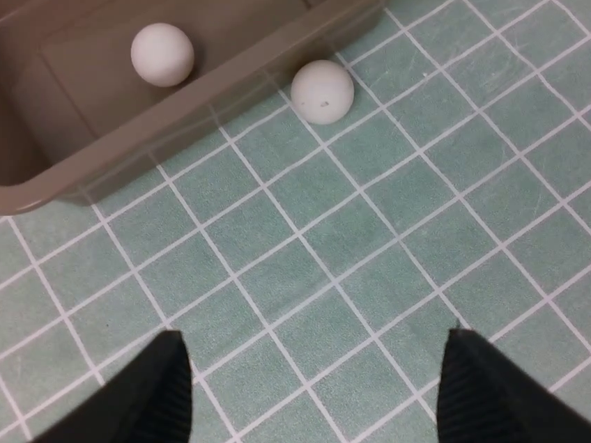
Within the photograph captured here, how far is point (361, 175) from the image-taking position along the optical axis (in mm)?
402

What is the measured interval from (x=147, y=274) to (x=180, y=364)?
0.953 ft

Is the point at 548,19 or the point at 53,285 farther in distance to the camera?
the point at 548,19

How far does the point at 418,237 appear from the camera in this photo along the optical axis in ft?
1.264

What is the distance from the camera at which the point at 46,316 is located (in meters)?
0.384

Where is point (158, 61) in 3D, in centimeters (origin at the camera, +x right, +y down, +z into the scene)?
(-8.7, -10.2, 40.0)

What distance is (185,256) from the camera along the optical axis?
39.2 centimetres

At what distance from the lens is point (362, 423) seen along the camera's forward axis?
13.85 inches

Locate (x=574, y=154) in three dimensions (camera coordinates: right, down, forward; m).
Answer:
(0.176, -0.043, 0.397)

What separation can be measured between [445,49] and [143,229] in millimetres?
236

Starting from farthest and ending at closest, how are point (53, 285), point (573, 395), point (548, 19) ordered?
1. point (548, 19)
2. point (53, 285)
3. point (573, 395)

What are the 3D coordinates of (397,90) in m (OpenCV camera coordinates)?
(0.068, -0.088, 0.421)

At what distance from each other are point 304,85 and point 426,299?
150 mm

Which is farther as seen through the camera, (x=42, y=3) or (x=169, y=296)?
(x=42, y=3)

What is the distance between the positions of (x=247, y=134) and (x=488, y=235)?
167 mm

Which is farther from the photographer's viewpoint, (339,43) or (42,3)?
(42,3)

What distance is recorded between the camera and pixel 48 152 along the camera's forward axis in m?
0.417

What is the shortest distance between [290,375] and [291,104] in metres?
0.178

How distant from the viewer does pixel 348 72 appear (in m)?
0.397

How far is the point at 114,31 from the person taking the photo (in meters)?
0.449

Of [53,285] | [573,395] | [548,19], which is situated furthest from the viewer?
[548,19]

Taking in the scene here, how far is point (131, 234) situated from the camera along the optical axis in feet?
1.309

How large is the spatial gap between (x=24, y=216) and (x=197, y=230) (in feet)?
0.373
